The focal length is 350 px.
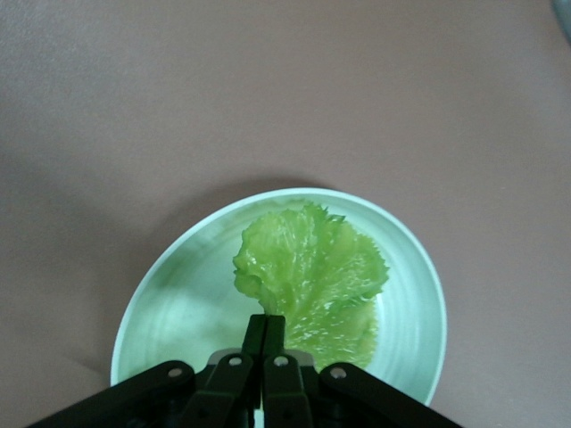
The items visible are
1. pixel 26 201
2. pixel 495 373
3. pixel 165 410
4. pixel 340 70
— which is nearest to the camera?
pixel 165 410

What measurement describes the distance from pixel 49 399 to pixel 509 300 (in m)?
0.32

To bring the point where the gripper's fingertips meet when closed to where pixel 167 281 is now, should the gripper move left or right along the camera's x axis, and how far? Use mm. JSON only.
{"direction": "left", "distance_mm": 52}

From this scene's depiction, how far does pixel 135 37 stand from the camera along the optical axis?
0.574 feet

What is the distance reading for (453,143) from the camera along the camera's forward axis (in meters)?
0.24

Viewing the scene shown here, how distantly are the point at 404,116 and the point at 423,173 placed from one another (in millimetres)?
40

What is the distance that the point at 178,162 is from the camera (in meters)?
0.19

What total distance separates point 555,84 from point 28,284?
0.37 metres

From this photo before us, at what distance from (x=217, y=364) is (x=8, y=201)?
137mm

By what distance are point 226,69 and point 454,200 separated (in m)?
0.17

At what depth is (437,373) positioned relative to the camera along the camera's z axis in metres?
0.22

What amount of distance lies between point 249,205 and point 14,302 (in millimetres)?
130

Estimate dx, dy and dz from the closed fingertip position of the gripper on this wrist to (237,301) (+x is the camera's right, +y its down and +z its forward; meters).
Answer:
(-0.019, -0.014, 0.034)

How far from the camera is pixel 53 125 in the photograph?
0.17 meters

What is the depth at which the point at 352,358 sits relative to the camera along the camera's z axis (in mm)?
165

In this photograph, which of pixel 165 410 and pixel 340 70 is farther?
pixel 340 70

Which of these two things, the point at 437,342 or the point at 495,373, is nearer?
the point at 437,342

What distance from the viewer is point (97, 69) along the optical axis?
0.17m

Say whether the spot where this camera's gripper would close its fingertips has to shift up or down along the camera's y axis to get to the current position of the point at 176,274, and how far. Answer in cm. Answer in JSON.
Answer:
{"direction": "up", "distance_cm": 3.3}

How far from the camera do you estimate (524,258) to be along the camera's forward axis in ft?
0.89

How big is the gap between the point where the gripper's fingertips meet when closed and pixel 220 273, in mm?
50

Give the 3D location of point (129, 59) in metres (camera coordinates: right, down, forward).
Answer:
(-0.081, -0.081, 0.176)

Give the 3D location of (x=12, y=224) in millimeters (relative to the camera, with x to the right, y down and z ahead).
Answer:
(-137, 3, 170)

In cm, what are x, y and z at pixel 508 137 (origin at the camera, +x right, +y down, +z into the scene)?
(16.1, -5.9, 25.1)

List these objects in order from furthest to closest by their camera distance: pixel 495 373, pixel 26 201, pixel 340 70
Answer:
pixel 495 373, pixel 340 70, pixel 26 201

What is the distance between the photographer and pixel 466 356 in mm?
265

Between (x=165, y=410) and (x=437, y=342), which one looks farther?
(x=437, y=342)
